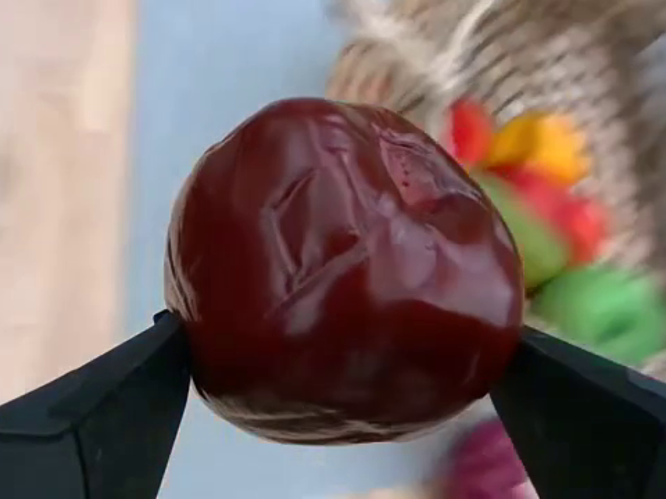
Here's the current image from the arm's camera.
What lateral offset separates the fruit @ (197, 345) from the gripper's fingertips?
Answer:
left 3.2 cm
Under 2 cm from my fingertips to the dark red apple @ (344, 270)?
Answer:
no
